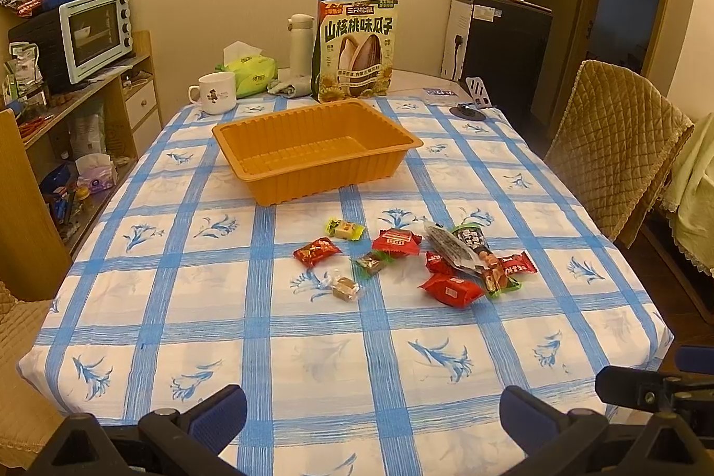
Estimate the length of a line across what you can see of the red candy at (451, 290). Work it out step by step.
True size ≈ 5.9 cm
Edges: (424, 282), (477, 298)
Size in the image = √((477 - 424)² + (298 - 282)²) = 55 px
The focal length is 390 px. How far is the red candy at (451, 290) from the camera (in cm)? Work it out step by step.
Distance = focal length × true size / size in the image = 390 × 5.9 / 55 = 41.8 cm
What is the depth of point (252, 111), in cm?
76.5
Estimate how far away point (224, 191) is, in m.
0.537
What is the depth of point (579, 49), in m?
2.215
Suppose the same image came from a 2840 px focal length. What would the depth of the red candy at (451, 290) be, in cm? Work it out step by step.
Distance = focal length × true size / size in the image = 2840 × 5.9 / 55 = 304.7 cm
